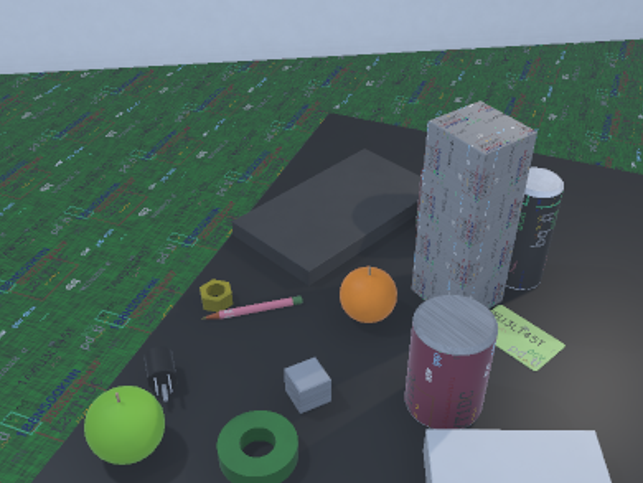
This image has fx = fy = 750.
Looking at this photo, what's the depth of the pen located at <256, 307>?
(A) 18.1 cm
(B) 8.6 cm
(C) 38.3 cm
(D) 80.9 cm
(D)
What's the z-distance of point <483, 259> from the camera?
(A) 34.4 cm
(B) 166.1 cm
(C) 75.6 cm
(C)
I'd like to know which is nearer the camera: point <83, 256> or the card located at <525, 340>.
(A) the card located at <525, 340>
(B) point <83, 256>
(A)
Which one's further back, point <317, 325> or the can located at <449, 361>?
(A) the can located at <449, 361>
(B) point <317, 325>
(B)
